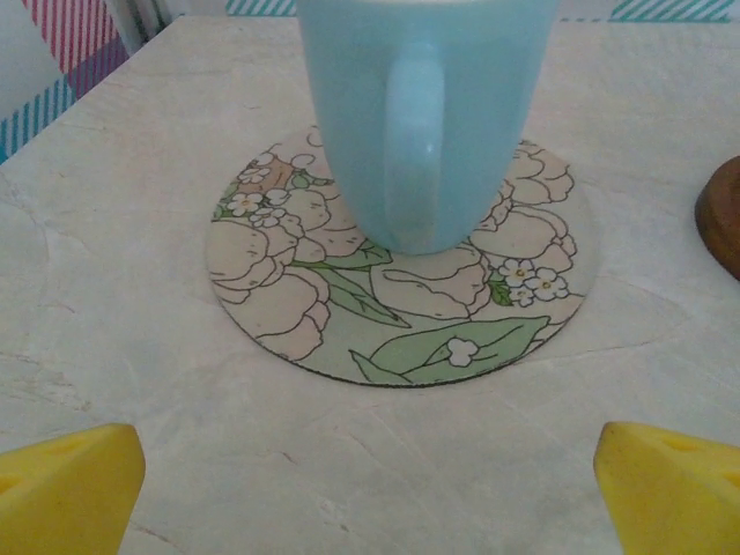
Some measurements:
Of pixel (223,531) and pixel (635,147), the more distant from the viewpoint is pixel (635,147).
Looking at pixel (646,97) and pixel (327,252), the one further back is pixel (646,97).
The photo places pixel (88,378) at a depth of 166 mm.
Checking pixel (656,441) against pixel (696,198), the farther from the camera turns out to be pixel (696,198).
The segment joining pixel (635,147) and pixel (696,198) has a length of 45 mm.
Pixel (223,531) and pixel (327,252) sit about 113 mm from each other.
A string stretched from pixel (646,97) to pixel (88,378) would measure 331 mm.
